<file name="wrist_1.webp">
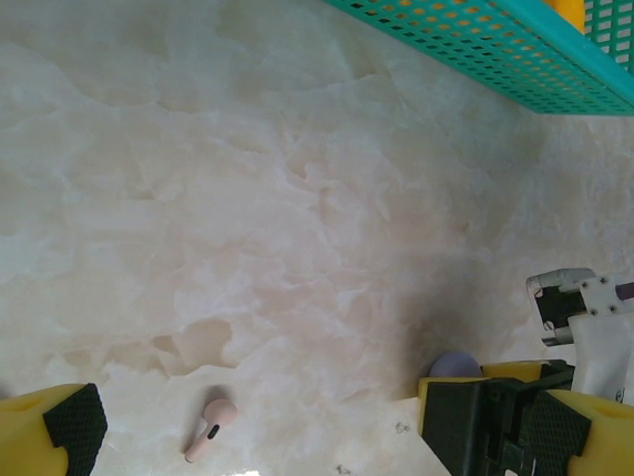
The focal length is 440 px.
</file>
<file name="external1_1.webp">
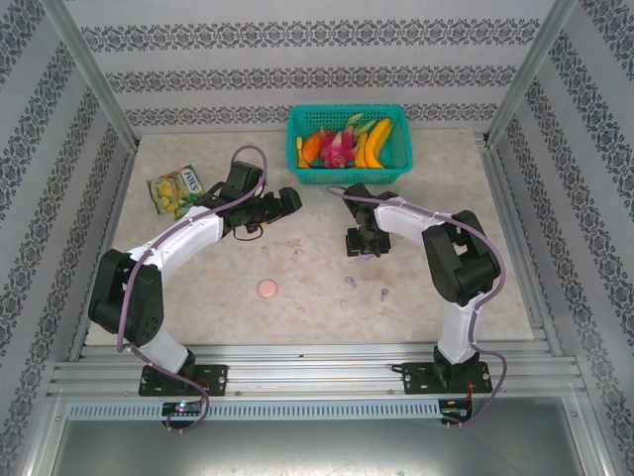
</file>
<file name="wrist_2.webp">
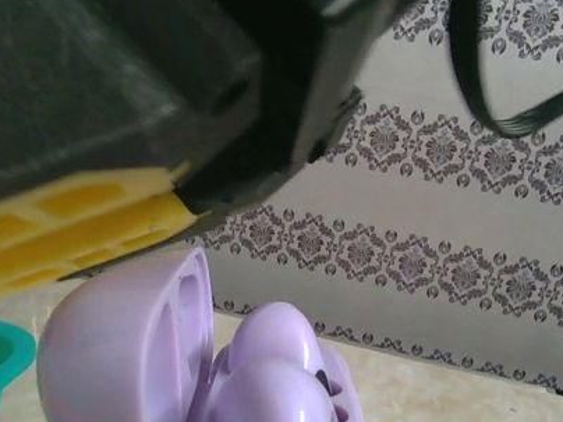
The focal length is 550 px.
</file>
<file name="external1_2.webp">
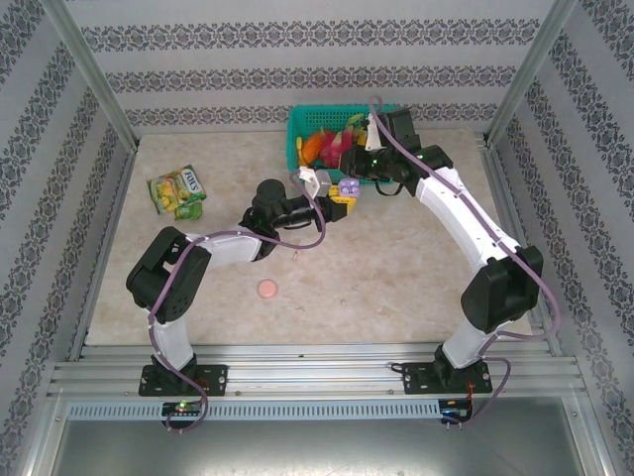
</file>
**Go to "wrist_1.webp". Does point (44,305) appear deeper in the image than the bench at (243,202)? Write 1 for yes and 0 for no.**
0

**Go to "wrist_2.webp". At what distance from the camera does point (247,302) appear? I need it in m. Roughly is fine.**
0.69 m

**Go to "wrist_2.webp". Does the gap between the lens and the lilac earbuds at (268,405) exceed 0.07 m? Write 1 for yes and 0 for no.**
0

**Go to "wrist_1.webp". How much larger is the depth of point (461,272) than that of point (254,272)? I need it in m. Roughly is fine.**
0.10 m

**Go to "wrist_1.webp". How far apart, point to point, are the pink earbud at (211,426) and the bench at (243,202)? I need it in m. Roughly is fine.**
0.11 m

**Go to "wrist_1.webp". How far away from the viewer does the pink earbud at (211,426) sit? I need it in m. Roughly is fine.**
0.21 m

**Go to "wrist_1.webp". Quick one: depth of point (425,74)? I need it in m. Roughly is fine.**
0.31 m

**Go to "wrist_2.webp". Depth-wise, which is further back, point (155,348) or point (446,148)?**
point (446,148)

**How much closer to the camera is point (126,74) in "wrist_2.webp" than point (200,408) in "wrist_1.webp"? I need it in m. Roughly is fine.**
0.16 m

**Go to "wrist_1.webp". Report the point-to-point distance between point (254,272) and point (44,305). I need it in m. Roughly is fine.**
0.10 m

